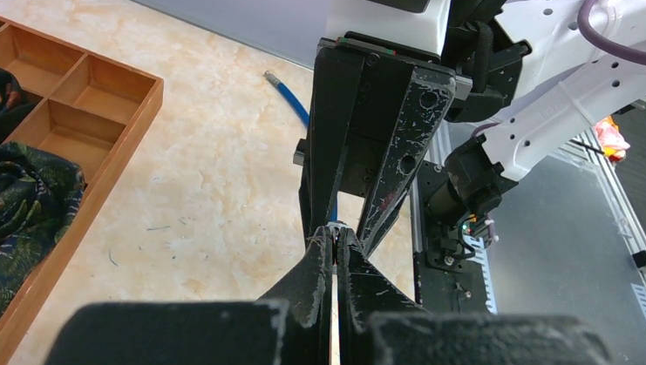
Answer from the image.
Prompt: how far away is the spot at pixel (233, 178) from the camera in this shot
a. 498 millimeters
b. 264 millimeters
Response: a. 498 millimeters

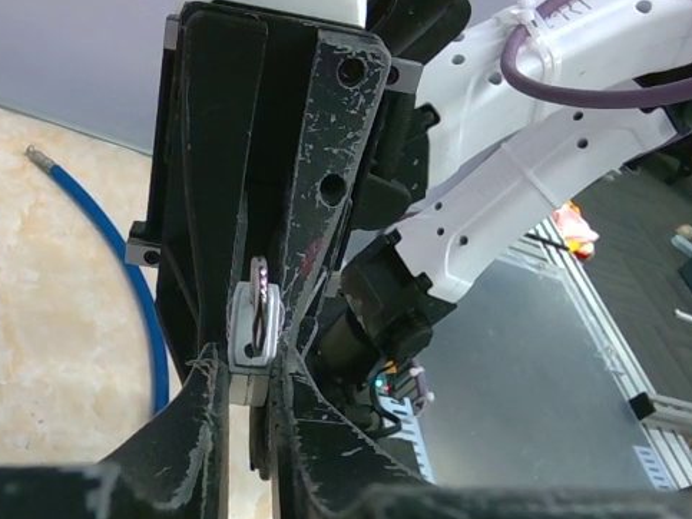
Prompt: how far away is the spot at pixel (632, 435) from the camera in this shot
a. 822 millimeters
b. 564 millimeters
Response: a. 822 millimeters

